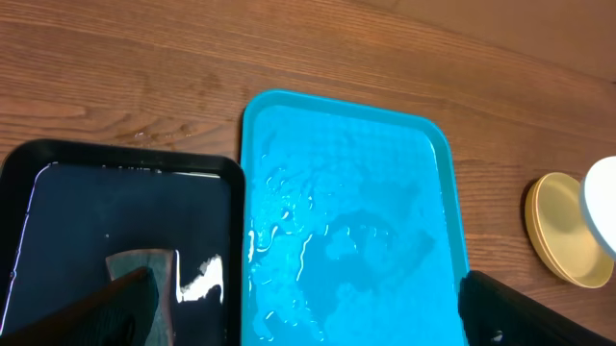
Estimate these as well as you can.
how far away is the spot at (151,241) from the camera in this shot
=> 11.4 inches.
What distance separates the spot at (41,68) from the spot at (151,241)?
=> 8.0 inches.
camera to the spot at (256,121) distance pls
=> 14.5 inches.
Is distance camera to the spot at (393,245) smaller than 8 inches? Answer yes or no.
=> No.
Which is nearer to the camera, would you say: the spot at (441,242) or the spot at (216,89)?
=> The spot at (216,89).
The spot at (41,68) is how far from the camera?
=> 11.9 inches.
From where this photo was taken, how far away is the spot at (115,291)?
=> 3.0 inches.
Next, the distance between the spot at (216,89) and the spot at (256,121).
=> 2.3 inches.
